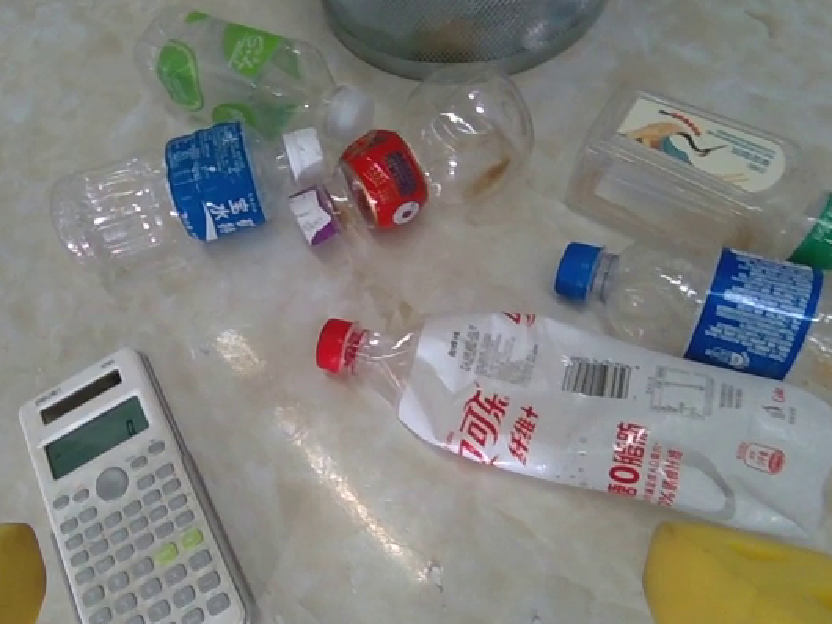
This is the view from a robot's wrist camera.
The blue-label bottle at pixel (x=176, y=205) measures 2.4 inches across.
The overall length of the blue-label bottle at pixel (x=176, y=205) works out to 6.2 inches.
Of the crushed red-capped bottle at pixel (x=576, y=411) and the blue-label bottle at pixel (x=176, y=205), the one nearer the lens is the crushed red-capped bottle.
